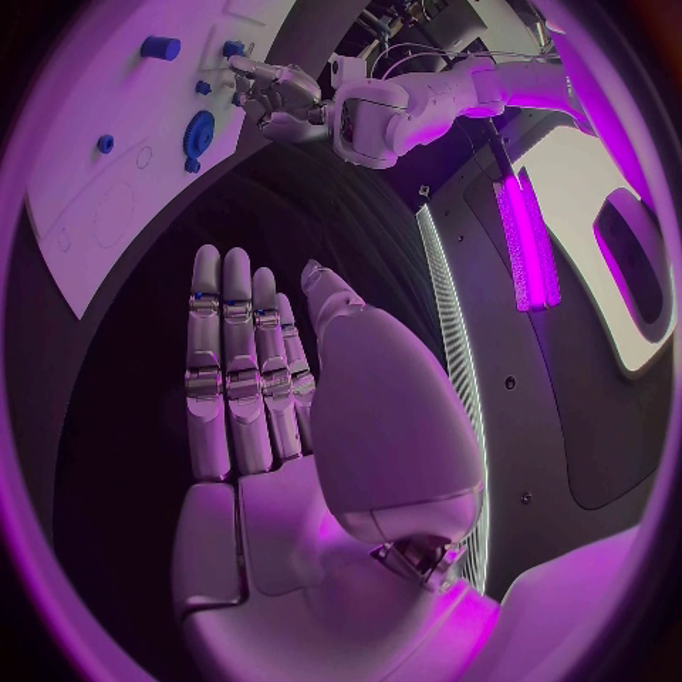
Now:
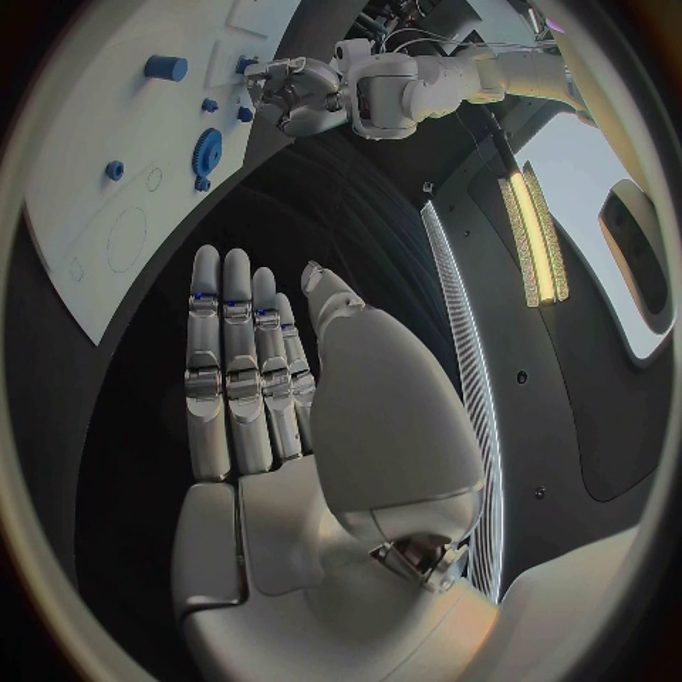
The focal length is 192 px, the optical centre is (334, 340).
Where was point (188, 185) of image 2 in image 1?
[178, 165]
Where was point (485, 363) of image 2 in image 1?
[473, 366]
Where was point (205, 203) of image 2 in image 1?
[195, 186]
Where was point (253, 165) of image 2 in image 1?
[246, 152]
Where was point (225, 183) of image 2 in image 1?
[216, 168]
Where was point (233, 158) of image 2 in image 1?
[225, 143]
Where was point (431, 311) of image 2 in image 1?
[421, 313]
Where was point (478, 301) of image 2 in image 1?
[469, 306]
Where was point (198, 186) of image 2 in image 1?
[188, 168]
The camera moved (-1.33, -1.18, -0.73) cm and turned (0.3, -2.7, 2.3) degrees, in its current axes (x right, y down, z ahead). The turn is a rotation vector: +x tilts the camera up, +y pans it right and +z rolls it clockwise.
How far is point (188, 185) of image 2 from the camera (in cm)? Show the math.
Same point in image 1: (178, 165)
Lens distortion: too large to triangulate
Depth ≈ 20.1 cm
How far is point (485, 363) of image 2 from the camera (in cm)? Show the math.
Same point in image 1: (473, 366)
Lens distortion: too large to triangulate
Depth ≈ 121.0 cm
